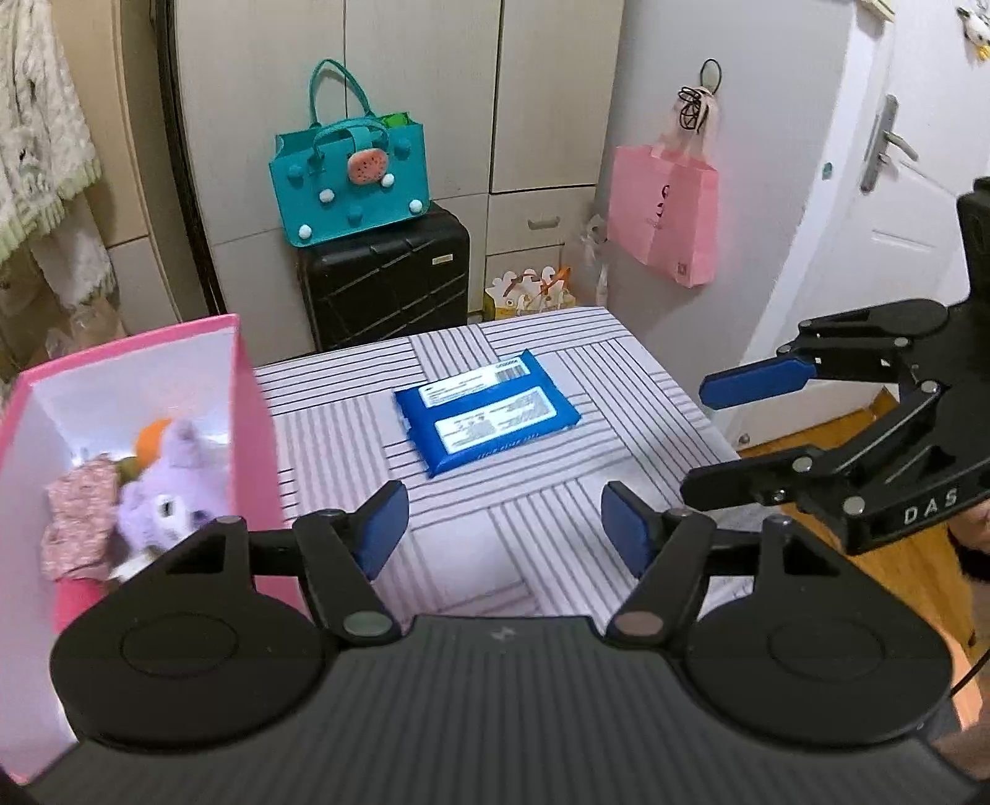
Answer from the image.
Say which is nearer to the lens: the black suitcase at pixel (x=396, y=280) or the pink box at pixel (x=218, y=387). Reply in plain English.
In this photo, of the black suitcase at pixel (x=396, y=280) and the pink box at pixel (x=218, y=387), the one closer to the camera is the pink box.

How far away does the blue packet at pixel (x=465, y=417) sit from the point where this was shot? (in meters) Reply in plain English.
The camera is separated from the blue packet at pixel (x=465, y=417) by 0.350 m.

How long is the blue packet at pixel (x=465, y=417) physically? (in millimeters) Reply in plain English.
The true length of the blue packet at pixel (x=465, y=417), not its pixel size, is 124 mm.

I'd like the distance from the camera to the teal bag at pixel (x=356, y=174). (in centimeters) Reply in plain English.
Looking through the camera, the teal bag at pixel (x=356, y=174) is about 74.3 cm away.

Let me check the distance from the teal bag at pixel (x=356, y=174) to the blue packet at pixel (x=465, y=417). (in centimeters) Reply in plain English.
The estimated distance from the blue packet at pixel (x=465, y=417) to the teal bag at pixel (x=356, y=174) is 60.5 cm.

